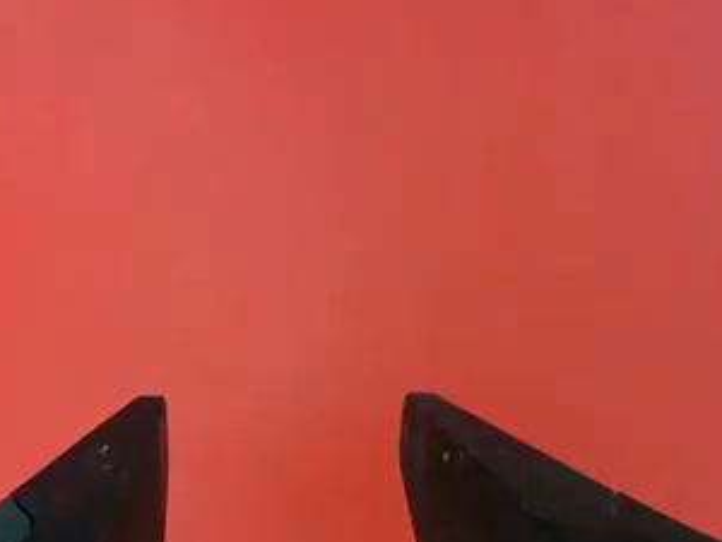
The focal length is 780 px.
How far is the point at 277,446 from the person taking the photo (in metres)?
0.20

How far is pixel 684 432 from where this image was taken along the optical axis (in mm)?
196

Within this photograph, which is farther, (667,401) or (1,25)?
(1,25)

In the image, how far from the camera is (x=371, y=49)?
22.5 cm

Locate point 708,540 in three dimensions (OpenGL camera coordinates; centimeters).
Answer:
(2.8, -2.3, -7.0)

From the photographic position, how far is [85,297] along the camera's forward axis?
210 mm

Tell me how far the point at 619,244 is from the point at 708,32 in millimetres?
59

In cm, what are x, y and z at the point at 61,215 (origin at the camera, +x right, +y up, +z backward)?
(-8.6, 1.6, -21.4)

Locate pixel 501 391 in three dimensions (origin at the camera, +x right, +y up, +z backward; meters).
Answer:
(0.033, -0.030, -0.200)

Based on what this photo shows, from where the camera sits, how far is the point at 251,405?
0.20 m

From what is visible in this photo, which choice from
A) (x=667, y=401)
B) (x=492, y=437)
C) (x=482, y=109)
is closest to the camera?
(x=492, y=437)

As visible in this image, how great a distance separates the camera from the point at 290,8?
8.95 inches

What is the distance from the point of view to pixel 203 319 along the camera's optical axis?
208 millimetres

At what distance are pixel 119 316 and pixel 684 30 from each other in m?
0.17

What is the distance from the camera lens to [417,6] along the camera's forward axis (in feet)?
0.74

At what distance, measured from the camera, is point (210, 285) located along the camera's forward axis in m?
0.21

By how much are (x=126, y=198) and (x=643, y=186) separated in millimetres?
136

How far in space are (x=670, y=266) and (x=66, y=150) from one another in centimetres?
16.4

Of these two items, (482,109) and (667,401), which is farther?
(482,109)

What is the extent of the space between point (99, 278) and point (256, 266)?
1.75 inches

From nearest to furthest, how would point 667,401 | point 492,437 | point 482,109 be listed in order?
point 492,437 → point 667,401 → point 482,109

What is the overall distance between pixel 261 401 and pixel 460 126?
0.09 meters
